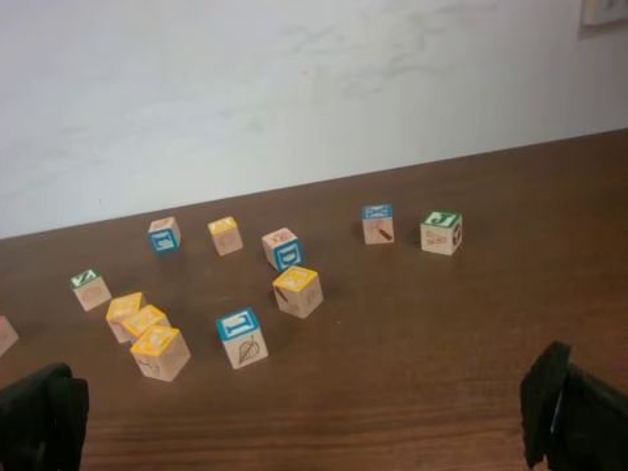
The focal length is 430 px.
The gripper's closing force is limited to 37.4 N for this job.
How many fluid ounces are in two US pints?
There are 32 US fluid ounces in two US pints.

Distance from camera to the surface at (385,246): does it exceed 0.25 m? Write 1 for yes and 0 for no.
1

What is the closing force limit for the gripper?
37.4 N

Distance of the surface at (267,414) from the lens (metres)?
Estimated at 0.295 m.

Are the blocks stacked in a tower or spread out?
The blocks are spread out across the surface.

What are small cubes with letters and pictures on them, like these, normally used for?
They are normally used by children for playing and learning letters.

How far is the blue block at pixel (242,335) from where the picture was taken (metres)?
The blue block at pixel (242,335) sits about 0.324 m away.

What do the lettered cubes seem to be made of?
They seem to be made of wood.

How far apart are the surface at (378,71) and the blue block at pixel (242,335) in real space, point to point (metres)?
Looks like 0.392 m.

